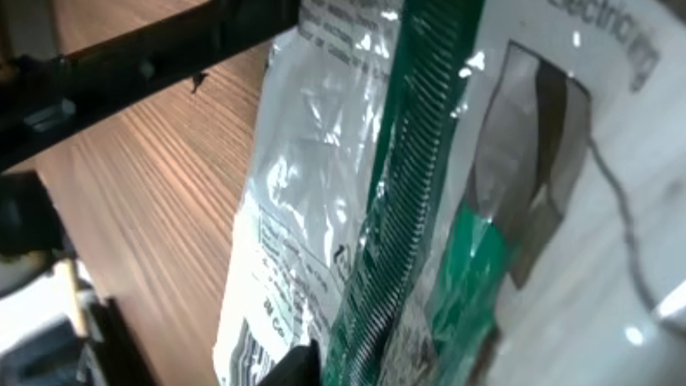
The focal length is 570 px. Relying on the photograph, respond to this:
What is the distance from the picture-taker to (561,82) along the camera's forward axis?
2.64 inches

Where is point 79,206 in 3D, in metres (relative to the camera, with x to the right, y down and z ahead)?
(-0.231, 0.011, 0.527)

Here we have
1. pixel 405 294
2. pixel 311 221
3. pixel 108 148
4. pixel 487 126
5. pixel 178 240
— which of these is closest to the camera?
pixel 487 126

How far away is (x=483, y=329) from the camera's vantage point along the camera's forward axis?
8.0 cm

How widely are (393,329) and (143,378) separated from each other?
0.366 metres

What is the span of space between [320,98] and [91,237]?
1.480 feet

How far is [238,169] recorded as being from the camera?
0.179 metres

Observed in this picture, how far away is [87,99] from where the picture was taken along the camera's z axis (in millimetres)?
103

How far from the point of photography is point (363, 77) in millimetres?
98

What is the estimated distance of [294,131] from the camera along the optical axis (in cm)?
12.2

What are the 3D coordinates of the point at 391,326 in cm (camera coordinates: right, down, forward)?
(0.9, 2.4, 10.1)

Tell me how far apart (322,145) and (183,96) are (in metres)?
0.109

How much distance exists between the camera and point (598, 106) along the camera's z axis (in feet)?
0.209

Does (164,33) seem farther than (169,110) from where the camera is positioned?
No

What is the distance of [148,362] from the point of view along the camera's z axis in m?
0.411

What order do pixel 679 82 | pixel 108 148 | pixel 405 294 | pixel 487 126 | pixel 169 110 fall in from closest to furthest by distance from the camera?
1. pixel 679 82
2. pixel 487 126
3. pixel 405 294
4. pixel 169 110
5. pixel 108 148

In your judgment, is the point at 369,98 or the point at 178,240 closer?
the point at 369,98

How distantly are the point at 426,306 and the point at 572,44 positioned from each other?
0.048 metres

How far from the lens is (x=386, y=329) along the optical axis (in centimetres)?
10.2

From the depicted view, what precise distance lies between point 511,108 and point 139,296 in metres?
0.345

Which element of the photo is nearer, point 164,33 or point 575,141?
point 575,141

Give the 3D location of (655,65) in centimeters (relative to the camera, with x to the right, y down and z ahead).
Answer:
(3.4, -1.4, 5.7)

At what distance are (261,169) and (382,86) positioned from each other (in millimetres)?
53
